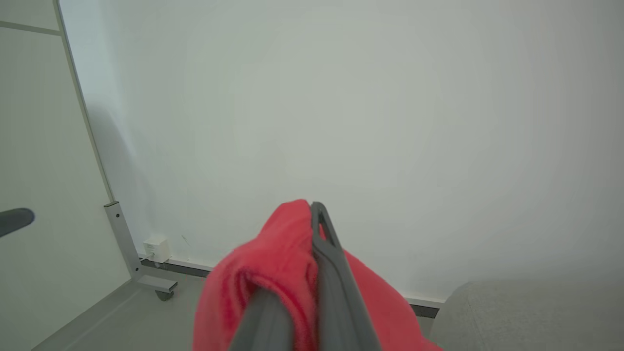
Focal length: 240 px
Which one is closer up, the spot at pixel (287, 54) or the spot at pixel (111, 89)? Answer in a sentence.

The spot at pixel (287, 54) sits closer.

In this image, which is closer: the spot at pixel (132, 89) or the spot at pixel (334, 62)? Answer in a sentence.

The spot at pixel (334, 62) sits closer.

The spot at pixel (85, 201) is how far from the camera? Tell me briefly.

About 726 mm from the camera.

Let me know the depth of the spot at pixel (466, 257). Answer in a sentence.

Its depth is about 629 mm.

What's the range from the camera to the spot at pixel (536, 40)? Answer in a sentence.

I'd say 438 mm.

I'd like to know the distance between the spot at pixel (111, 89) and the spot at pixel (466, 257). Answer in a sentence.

That's roughly 1246 mm.

